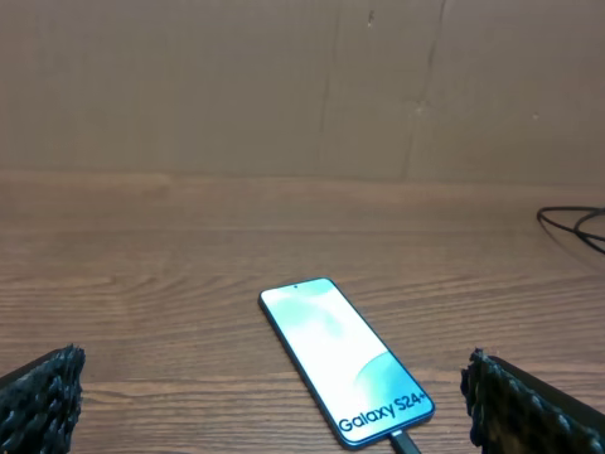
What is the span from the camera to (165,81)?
21.13 inches

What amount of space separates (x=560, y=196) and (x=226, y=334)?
60.5 cm

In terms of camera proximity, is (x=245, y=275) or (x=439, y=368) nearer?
(x=439, y=368)

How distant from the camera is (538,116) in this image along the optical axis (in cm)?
64.7

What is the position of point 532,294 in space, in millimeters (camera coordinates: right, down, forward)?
(236, 69, 432)

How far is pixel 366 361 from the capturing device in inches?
12.31

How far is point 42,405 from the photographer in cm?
7.7

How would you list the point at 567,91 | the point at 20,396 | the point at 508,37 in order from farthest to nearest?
1. the point at 567,91
2. the point at 508,37
3. the point at 20,396

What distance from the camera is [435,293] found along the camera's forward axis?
414mm

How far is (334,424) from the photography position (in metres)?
0.266

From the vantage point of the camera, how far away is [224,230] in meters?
0.470

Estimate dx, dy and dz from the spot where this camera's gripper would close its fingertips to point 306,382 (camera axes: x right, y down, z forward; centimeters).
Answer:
(0.9, 7.8, 20.1)

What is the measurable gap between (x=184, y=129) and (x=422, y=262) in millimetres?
364

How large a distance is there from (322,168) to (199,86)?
213mm

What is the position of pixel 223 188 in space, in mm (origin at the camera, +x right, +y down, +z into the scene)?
(-110, -53, 563)

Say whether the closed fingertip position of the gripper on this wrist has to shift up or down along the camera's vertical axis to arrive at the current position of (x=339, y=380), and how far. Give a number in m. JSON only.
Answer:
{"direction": "down", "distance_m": 0.076}

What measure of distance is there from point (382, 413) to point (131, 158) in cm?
47.9

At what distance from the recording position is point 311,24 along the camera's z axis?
0.536m

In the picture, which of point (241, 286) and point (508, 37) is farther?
point (508, 37)

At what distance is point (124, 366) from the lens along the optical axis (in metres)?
0.290

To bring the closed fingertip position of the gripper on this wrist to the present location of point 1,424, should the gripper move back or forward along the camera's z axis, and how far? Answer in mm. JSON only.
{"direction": "back", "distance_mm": 29}

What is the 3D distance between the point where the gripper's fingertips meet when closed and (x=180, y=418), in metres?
0.203

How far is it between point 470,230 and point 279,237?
0.253 metres

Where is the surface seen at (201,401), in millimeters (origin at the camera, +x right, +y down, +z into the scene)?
(-69, 119, 274)

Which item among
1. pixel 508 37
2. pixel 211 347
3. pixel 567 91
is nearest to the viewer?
pixel 211 347

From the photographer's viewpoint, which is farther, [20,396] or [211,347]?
[211,347]

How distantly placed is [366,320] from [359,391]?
0.239 ft
